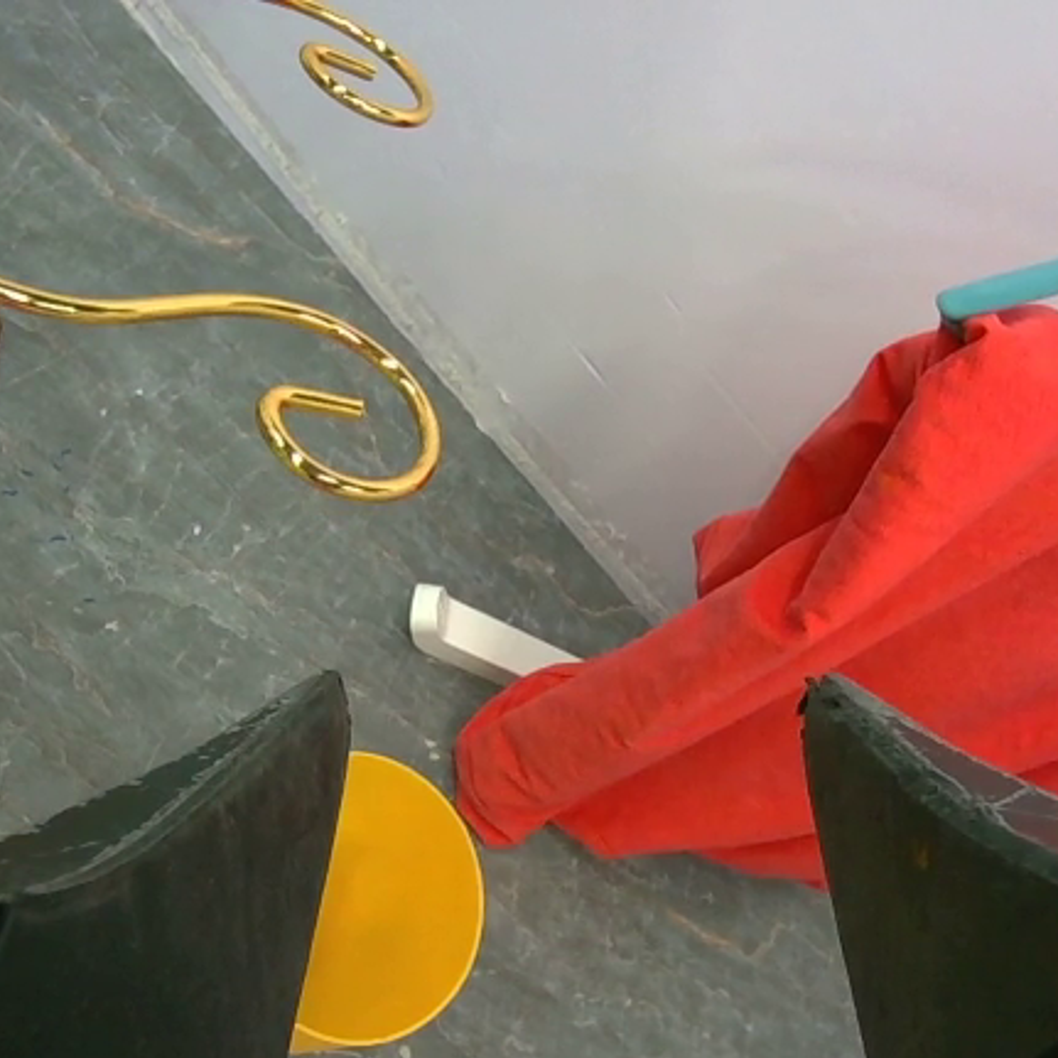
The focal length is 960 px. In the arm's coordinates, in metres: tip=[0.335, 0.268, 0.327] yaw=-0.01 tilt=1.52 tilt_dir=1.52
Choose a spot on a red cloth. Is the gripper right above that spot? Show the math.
Red cloth: at (1051, 546)
Going straight down, the gripper lands at: (21, 1019)
Error right in the picture ≈ 0.217 m
Error up in the picture ≈ 0.135 m
Picture right, in the arm's axes = (cos(yaw), sin(yaw)) = (cos(-0.01), sin(-0.01)) = (1.000, -0.010)
Picture up, in the arm's axes = (-sin(yaw), cos(yaw)) = (0.010, 1.000)
Move = error right · picture right + error up · picture up = 0.217 · (1.000, -0.010) + 0.135 · (0.010, 1.000) = (0.218, 0.133) m
Goal = tip + move = (0.335, 0.268) + (0.218, 0.133) = (0.553, 0.401) m
Length of the move = √(0.218² + 0.133²) = 0.255 m
Lined up (within 0.02 m)? 0.255 ≥ 0.02, so no
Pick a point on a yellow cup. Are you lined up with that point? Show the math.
Yellow cup: at (401, 919)
Going straight down, the gripper lands at: (21, 1019)
Error right in the picture ≈ 0.079 m
Error up in the picture ≈ 0.022 m
Picture right, in the arm's axes = (cos(yaw), sin(yaw)) = (cos(-0.01), sin(-0.01)) = (1.000, -0.010)
Picture up, in the arm's axes = (-sin(yaw), cos(yaw)) = (0.010, 1.000)
Move = error right · picture right + error up · picture up = 0.079 · (1.000, -0.010) + 0.022 · (0.010, 1.000) = (0.079, 0.021) m
Goal = tip + move = (0.335, 0.268) + (0.079, 0.021) = (0.414, 0.289) m
Length of the move = √(0.079² + 0.021²) = 0.082 m
Lined up (within 0.02 m)? 0.082 ≥ 0.02, so no
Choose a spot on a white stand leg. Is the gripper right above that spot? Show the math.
White stand leg: at (462, 637)
Going straight down, the gripper lands at: (21, 1019)
Error right in the picture ≈ 0.157 m
Error up in the picture ≈ 0.215 m
Picture right, in the arm's axes = (cos(yaw), sin(yaw)) = (cos(-0.01), sin(-0.01)) = (1.000, -0.010)
Picture up, in the arm's axes = (-sin(yaw), cos(yaw)) = (0.010, 1.000)
Move = error right · picture right + error up · picture up = 0.157 · (1.000, -0.010) + 0.215 · (0.010, 1.000) = (0.159, 0.213) m
Goal = tip + move = (0.335, 0.268) + (0.159, 0.213) = (0.494, 0.481) m
Length of the move = √(0.159² + 0.213²) = 0.266 m
Lined up (within 0.02 m)? 0.266 ≥ 0.02, so no
